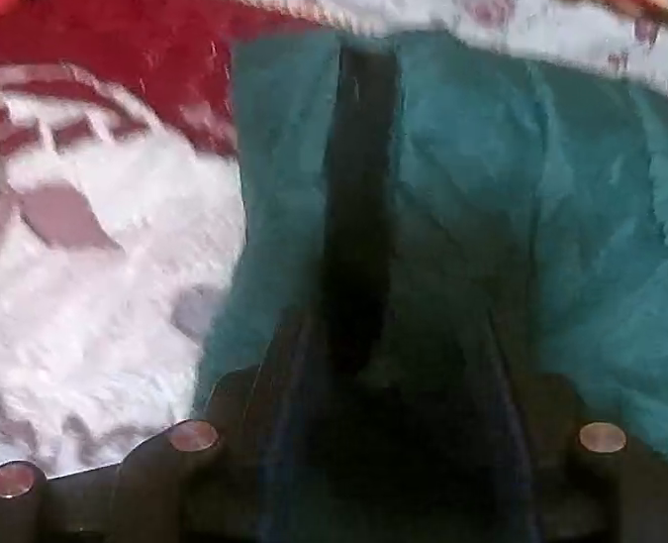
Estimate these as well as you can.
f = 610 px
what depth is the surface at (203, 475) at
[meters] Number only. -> 0.078
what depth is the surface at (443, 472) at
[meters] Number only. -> 0.162
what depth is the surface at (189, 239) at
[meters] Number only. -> 0.241
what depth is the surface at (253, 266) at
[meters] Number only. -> 0.188
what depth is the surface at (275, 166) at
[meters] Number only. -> 0.203
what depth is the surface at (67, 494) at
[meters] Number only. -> 0.075
